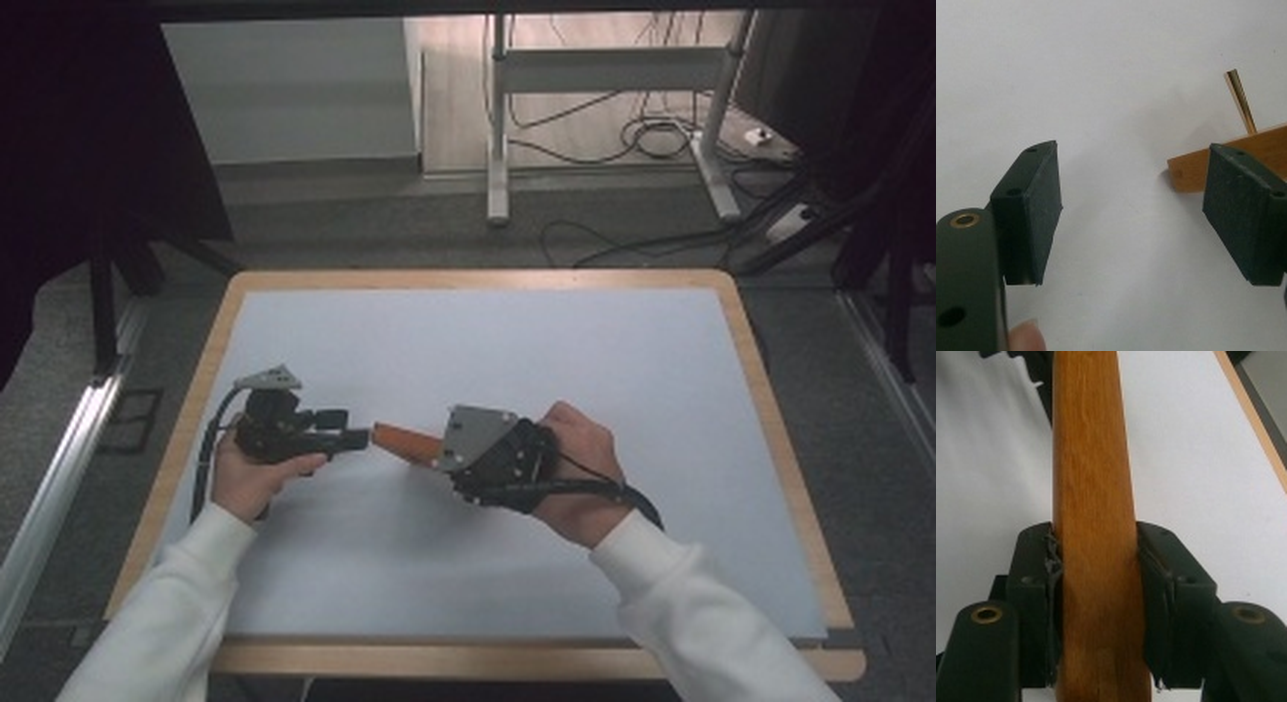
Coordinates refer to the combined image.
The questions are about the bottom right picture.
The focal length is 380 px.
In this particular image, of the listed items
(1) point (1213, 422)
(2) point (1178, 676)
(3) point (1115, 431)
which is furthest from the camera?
(1) point (1213, 422)

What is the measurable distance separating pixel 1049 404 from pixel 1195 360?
316 millimetres

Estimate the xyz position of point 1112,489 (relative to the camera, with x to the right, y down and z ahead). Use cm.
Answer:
(0.0, -1.0, 10.8)

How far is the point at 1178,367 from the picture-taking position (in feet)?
1.477

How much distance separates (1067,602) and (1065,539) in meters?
0.016

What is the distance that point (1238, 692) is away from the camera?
0.063 metres

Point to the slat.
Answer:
(1089, 482)

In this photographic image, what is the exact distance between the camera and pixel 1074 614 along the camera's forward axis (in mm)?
91

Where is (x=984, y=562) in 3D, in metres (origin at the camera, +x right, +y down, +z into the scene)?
(-0.084, 0.024, 0.240)

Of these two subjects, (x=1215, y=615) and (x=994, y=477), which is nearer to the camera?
(x=1215, y=615)

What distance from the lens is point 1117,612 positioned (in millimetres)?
93

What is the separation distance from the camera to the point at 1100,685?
3.44 inches

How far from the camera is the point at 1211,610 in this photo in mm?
80

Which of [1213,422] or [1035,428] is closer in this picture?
[1035,428]

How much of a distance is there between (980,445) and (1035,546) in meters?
0.206

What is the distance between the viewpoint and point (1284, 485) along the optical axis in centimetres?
50.1

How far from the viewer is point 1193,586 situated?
0.257 feet

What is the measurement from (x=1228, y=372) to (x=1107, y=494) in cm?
49.2
